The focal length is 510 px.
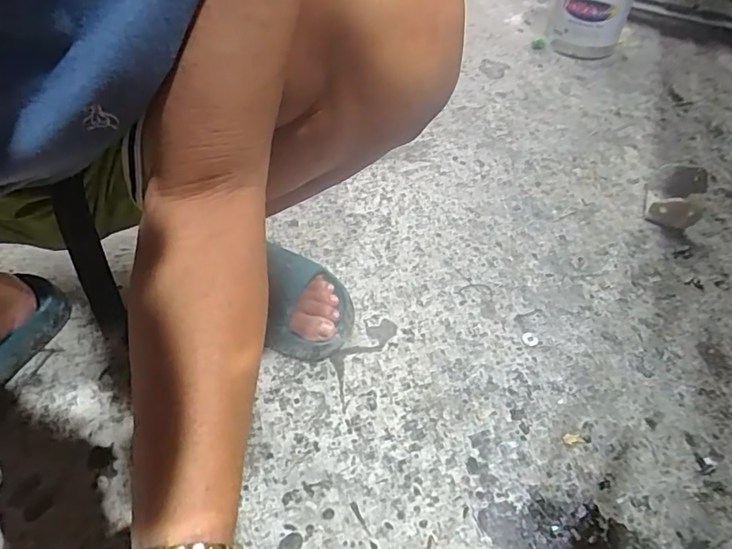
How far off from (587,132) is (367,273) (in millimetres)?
631

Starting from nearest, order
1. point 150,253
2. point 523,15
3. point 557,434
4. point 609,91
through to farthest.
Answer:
point 150,253
point 557,434
point 609,91
point 523,15

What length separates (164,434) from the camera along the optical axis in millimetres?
240

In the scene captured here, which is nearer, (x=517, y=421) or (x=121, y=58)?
(x=121, y=58)

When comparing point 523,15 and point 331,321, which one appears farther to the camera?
point 523,15

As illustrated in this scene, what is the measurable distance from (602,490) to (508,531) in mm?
110

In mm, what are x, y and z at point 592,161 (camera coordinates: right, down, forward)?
(430, -217, 971)

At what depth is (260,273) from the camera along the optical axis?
29.7cm

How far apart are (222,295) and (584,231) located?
2.287ft

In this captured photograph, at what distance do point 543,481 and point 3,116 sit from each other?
0.52m

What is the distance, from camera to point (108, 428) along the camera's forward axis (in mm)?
512

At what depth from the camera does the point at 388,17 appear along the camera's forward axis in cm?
26.3

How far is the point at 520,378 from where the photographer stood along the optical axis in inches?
23.28

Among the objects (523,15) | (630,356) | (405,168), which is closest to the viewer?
(630,356)

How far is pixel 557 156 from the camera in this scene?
95.1 centimetres

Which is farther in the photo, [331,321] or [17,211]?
[331,321]

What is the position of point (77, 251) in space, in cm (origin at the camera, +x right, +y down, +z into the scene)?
(-23.4, -1.9, 41.1)

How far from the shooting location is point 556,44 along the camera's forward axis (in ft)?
4.34

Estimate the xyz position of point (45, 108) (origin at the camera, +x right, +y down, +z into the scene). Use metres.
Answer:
(-0.166, -0.086, 0.257)

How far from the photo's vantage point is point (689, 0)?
1529 mm

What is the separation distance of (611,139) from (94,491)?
3.546 ft

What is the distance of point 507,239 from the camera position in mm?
768

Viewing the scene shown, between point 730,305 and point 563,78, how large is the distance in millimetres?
686
